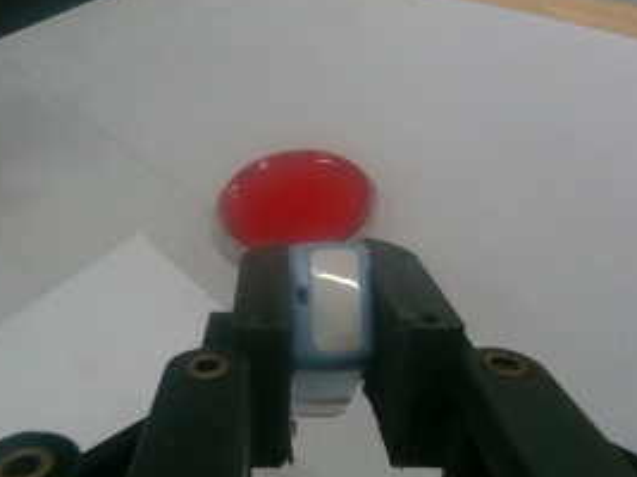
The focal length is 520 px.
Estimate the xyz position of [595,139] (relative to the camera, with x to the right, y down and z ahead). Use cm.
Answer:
(14.8, -5.3, 29.3)

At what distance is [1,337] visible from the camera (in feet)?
0.745

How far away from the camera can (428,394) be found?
0.078m

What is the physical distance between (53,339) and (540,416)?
21.9 centimetres

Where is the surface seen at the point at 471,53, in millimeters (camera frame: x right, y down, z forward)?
(105, -128, 372)

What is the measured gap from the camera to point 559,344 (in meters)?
0.206

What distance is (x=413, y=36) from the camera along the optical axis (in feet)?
1.311

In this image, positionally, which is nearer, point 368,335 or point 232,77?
point 368,335

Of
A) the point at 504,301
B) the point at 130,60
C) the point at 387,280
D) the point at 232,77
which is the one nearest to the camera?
the point at 387,280

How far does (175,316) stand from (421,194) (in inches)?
5.44

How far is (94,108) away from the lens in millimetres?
366

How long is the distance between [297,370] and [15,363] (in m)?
0.185

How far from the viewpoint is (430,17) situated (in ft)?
1.374

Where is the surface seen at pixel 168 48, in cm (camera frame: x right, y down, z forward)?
(-12.4, -15.6, 42.3)

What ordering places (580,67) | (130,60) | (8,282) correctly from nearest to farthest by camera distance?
(8,282) < (580,67) < (130,60)

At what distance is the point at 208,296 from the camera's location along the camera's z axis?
0.235 meters

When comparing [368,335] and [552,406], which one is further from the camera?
[368,335]

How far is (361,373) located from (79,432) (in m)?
0.152

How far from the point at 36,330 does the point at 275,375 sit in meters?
0.198

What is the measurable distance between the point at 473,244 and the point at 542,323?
48mm

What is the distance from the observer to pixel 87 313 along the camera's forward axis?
0.233 metres

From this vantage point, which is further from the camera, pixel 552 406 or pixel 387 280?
pixel 387 280

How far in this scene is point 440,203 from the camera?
26.7 centimetres
